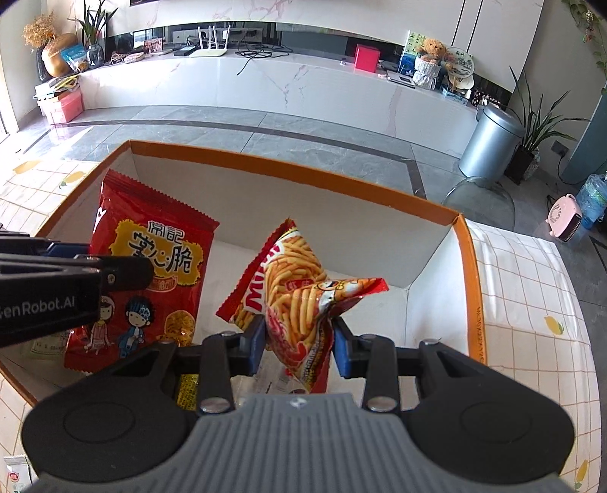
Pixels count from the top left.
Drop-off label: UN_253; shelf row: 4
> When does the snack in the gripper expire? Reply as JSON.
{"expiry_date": null, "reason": "can't tell from the photo"}
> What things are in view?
Snack bags, open box, gripper, metal trash can, potted plants, teddy bear, patterned tablecloth
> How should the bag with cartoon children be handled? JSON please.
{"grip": "pinch gently by the sealed edge", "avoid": "squeezing the middle, which could crush the contents or burst the bag"}
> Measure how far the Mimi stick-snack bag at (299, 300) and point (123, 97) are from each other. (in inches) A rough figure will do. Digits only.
77
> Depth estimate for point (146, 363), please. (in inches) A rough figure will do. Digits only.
3
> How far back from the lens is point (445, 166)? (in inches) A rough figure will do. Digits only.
51
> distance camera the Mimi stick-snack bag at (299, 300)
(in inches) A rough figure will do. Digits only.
5
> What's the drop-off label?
UN_253
